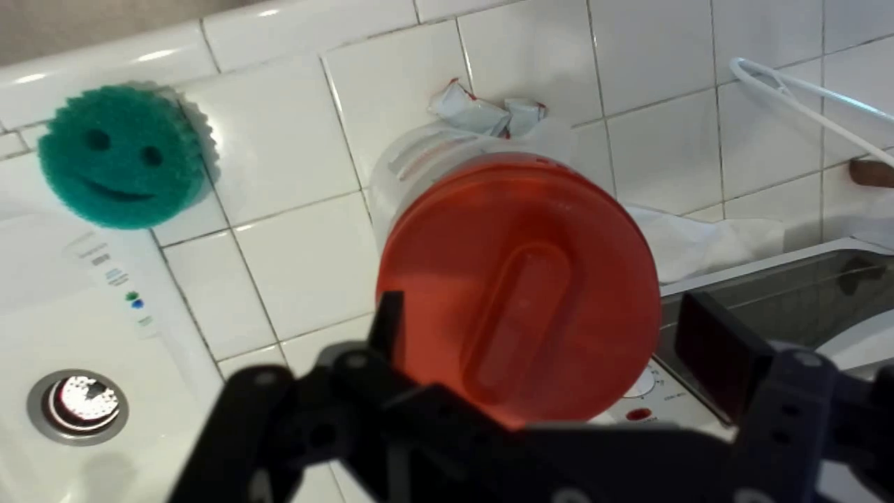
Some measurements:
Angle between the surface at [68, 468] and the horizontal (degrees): 4
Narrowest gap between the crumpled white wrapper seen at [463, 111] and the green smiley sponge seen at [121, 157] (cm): 17
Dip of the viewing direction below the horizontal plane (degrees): 69
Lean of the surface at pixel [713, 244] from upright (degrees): 75
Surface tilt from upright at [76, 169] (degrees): 81
